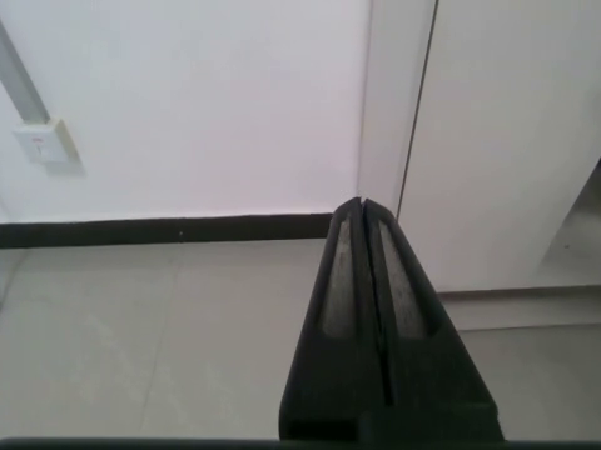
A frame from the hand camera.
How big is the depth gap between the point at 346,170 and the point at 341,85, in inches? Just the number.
4.9

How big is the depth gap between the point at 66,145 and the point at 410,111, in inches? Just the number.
12.7

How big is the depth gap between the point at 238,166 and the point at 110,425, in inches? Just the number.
5.9

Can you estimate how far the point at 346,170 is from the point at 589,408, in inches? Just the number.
25.9

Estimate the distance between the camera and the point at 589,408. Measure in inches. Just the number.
28.0

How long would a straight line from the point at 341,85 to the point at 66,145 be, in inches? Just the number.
20.7

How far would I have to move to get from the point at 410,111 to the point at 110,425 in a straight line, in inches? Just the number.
27.3

